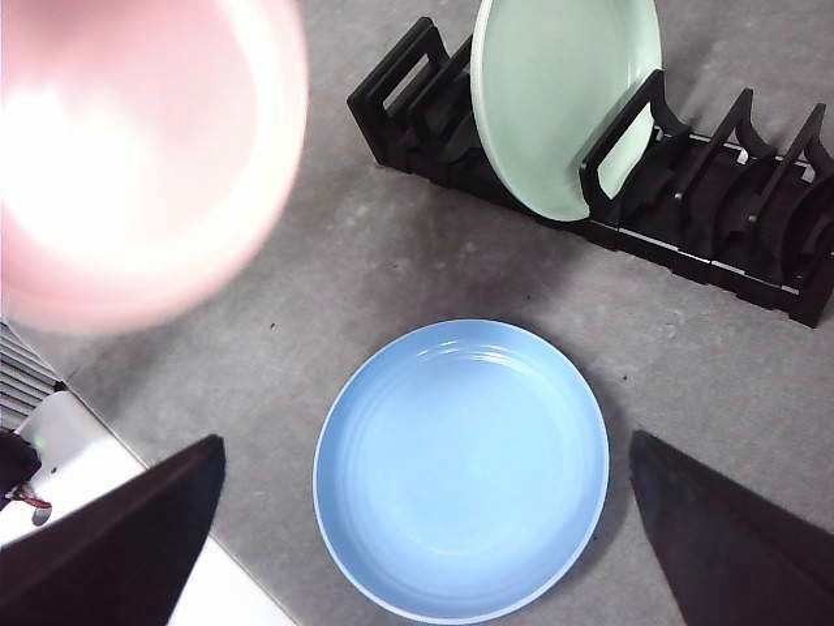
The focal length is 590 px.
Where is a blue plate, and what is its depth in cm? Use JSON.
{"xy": [461, 470], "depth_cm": 39.4}
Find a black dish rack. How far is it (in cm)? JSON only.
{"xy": [743, 192], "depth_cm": 42.1}
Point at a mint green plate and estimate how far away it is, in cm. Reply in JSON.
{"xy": [557, 64], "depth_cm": 42.5}
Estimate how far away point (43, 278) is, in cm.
26.3
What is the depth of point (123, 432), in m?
0.510
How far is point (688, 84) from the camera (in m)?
0.516
